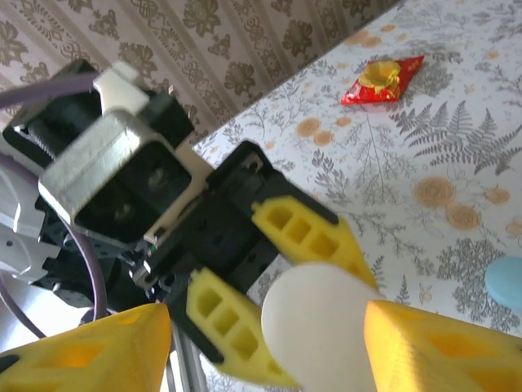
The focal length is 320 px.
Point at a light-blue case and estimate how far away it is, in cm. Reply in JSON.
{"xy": [506, 278], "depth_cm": 25.3}
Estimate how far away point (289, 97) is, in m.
0.564
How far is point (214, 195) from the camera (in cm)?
16.3
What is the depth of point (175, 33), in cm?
55.4
